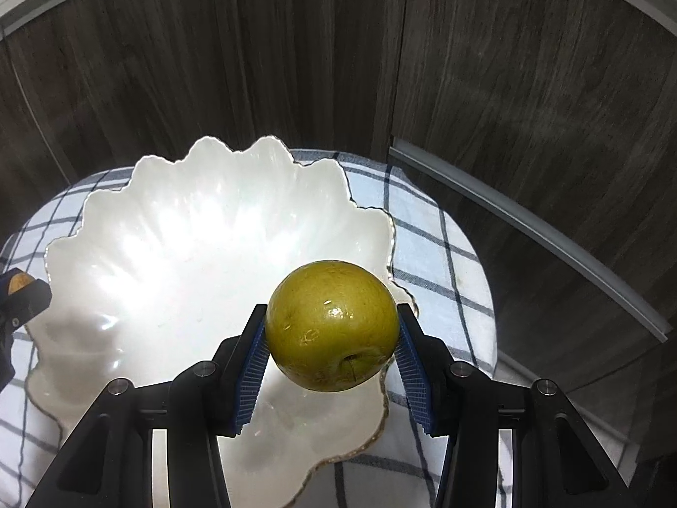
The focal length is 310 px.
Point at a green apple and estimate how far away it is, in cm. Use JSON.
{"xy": [331, 315], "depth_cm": 8.5}
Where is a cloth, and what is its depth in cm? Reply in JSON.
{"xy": [405, 482], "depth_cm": 13.7}
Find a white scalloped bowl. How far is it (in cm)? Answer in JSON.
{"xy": [166, 268], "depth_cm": 24.0}
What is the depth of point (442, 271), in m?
0.239
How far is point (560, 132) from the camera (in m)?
0.260
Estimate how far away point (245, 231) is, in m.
0.256
